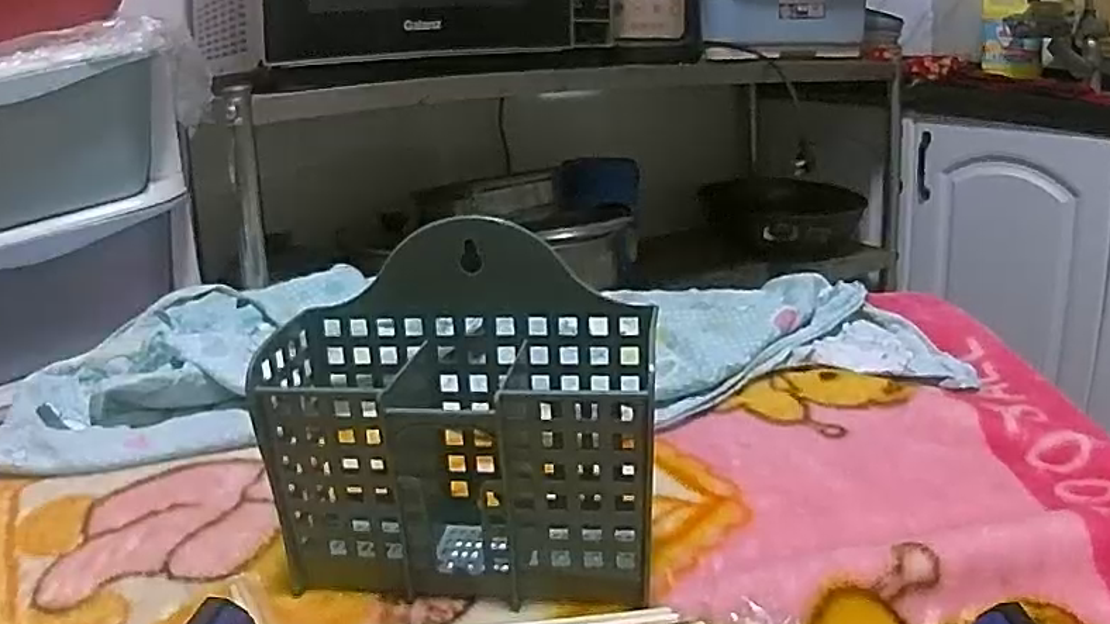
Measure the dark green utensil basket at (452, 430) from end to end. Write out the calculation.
Actual size: about 17.5 cm
Edge pixels: (449, 595), (455, 219)
Size in pixels = sqrt((455 - 449)^2 + (595 - 219)^2) = 376 px
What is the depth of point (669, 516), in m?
0.453
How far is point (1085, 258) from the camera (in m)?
1.304
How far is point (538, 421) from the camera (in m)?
0.348
